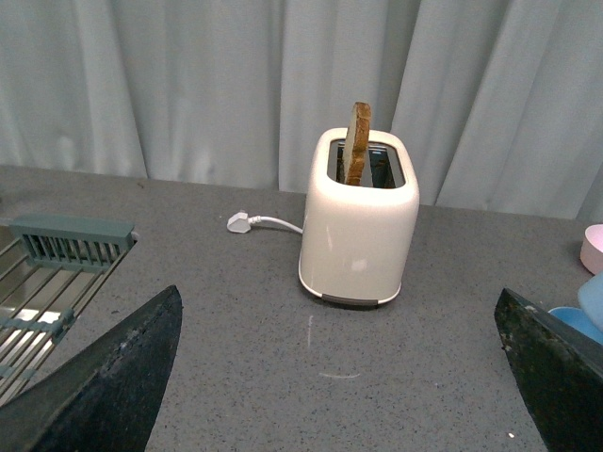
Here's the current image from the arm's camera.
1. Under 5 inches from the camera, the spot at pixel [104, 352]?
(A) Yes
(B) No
(A) Yes
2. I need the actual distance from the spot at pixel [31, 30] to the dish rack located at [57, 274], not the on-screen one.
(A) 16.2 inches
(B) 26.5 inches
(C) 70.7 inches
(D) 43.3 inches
(A) 16.2 inches
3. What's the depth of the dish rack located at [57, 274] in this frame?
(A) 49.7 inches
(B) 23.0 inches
(B) 23.0 inches
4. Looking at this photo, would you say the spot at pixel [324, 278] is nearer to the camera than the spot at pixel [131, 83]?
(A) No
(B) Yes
(B) Yes
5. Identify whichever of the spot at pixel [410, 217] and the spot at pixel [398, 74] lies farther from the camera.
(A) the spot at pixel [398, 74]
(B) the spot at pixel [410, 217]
(A) the spot at pixel [398, 74]
